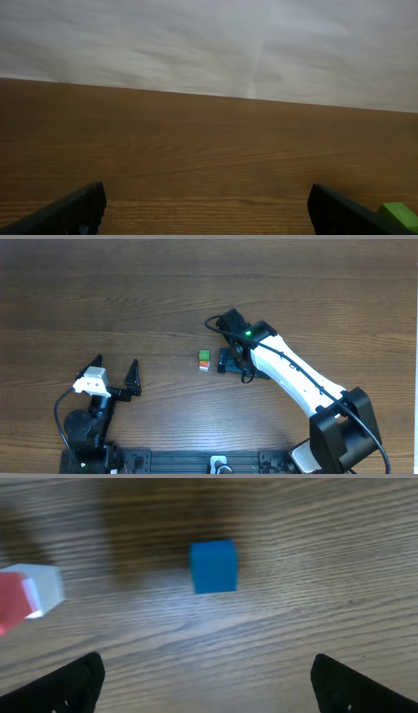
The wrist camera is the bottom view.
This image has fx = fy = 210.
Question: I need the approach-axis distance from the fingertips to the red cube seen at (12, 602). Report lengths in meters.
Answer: Approximately 0.024 m.

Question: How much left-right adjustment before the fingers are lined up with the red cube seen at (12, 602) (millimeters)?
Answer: Left 106 mm.

